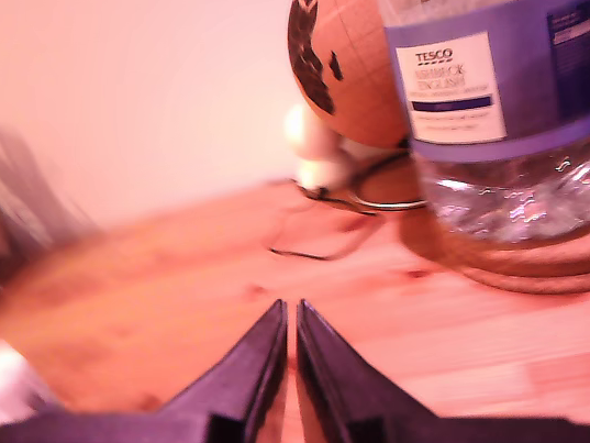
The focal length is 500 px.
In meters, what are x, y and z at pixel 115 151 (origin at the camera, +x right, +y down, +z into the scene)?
(-0.290, -0.114, 0.801)

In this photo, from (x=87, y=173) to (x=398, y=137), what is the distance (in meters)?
0.54

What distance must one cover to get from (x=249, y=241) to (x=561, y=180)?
0.36 metres

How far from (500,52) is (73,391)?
438 millimetres

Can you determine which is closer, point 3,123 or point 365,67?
point 365,67

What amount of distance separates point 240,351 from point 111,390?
38.2 centimetres

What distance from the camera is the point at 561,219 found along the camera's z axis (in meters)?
0.36

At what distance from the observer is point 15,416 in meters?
0.36

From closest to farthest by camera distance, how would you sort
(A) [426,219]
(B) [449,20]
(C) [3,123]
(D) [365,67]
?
(B) [449,20], (D) [365,67], (A) [426,219], (C) [3,123]

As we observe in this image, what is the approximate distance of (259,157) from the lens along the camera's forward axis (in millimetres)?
774

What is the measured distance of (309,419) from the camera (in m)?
0.11

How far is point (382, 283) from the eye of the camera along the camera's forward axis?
1.452 ft

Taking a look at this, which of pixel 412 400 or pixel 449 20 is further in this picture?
pixel 449 20

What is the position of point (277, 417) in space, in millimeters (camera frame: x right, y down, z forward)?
(-4, 41, 107)

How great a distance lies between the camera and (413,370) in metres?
0.34

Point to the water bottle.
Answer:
(505,88)

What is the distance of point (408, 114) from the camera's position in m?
0.39

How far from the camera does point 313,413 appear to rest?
0.331 feet
